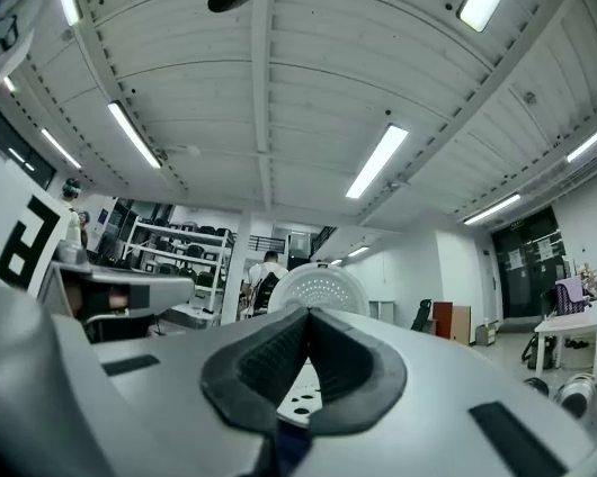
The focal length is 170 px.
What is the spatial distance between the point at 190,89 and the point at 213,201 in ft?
7.878

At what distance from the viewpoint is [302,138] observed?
1.871 m

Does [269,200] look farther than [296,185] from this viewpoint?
Yes

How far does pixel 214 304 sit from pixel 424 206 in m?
4.104

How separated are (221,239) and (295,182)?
155.7cm

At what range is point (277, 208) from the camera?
351.3 centimetres

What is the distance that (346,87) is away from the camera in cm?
119.4

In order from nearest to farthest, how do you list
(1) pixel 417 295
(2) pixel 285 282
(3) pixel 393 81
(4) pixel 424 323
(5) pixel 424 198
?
(2) pixel 285 282 < (3) pixel 393 81 < (4) pixel 424 323 < (5) pixel 424 198 < (1) pixel 417 295

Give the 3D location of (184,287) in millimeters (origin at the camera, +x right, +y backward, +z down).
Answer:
(-102, -136, 45)

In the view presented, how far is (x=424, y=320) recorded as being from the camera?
2087 millimetres

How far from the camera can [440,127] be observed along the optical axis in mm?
1302

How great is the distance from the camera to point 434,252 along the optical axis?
2668mm

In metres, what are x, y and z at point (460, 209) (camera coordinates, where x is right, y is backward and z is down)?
(3.385, -2.664, -0.556)

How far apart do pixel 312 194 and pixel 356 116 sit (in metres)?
1.627

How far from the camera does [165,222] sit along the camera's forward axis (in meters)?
2.949

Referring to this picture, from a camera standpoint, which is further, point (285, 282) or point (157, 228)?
point (157, 228)

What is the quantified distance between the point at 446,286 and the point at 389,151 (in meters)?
2.651

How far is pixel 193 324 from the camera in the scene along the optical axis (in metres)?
2.657

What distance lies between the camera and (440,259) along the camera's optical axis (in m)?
2.525

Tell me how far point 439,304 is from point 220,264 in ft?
12.287

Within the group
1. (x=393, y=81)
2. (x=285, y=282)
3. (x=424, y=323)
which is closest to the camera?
(x=285, y=282)

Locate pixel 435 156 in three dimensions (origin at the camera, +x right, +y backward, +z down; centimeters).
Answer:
(161.3, -151.9, -95.4)
